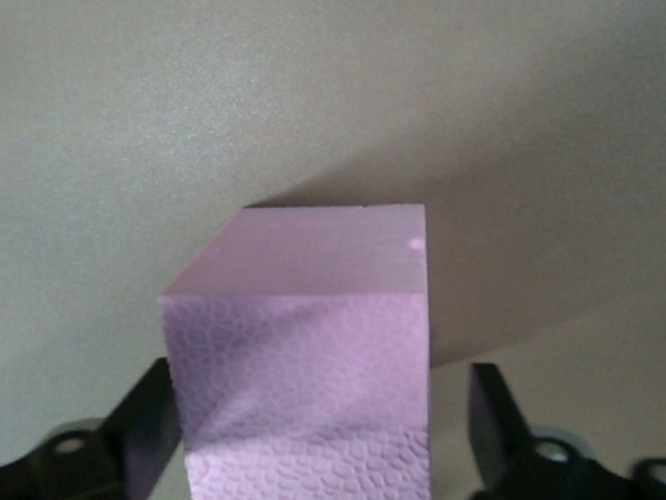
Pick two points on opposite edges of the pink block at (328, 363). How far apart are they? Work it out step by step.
Actual size ≈ 5.8 cm
Edges: (170, 366), (427, 362)
Size in the image = √((427 − 170)² + (366 − 362)²) = 257 px
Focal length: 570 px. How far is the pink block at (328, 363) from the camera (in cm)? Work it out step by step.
Distance from the camera = focal length × actual size / size in the image = 570 × 5.8 / 257 = 12.9 cm
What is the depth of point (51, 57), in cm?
17.6
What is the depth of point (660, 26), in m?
0.16
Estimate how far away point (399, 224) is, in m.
0.16
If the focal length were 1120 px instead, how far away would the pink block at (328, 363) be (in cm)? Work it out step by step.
Distance from the camera = focal length × actual size / size in the image = 1120 × 5.8 / 257 = 25.3 cm
